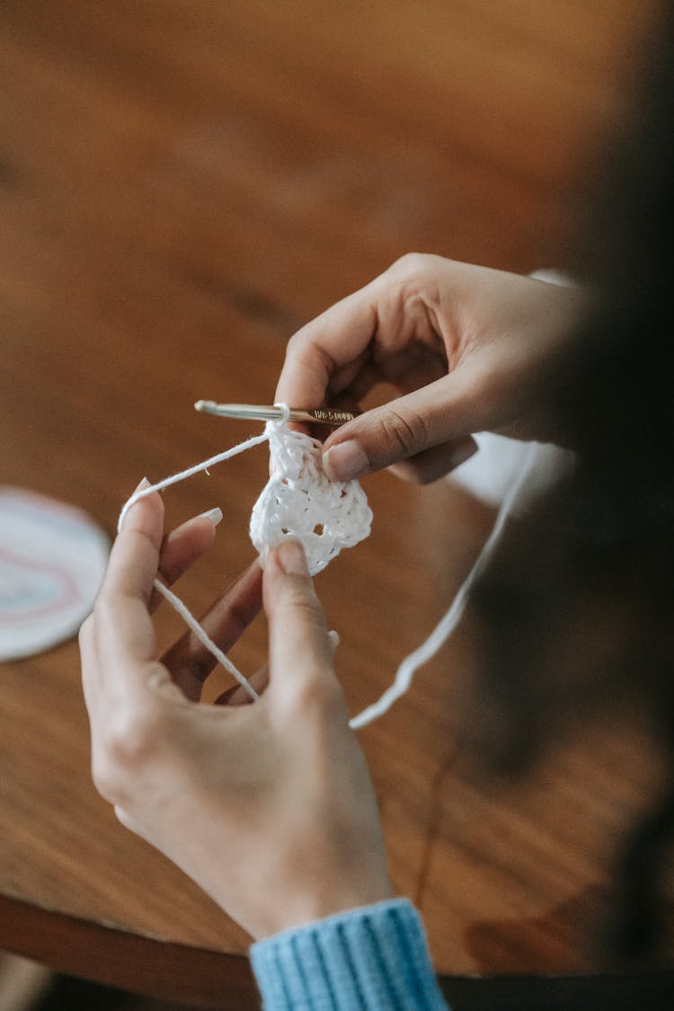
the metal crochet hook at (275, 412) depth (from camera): 58.6 cm.
